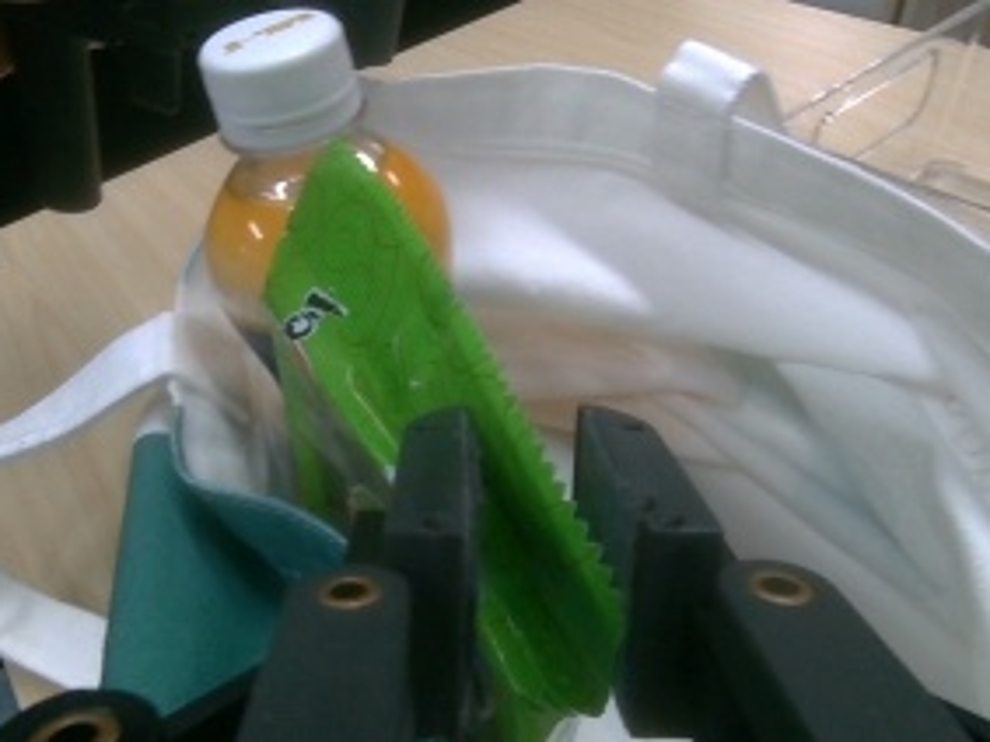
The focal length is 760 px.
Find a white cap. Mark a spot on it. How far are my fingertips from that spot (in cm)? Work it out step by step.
Where the fingertips would meet: pixel (514, 466), depth ~ 11.2 cm
White cap: pixel (281, 82), depth ~ 14.7 cm
Forward = object depth - fingertip depth = 14.7 - 11.2 = 3.5 cm
Right of the fingertips ~ -4.2 cm
Down from the fingertips ~ -7.3 cm
Total distance = sqrt(forward**2 + right**2 + down**2) = sqrt(3.5**2 + (-4.2)**2 + (-7.3)**2) = 9.1 cm
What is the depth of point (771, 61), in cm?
47.4
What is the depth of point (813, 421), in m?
0.220
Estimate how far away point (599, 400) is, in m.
0.263
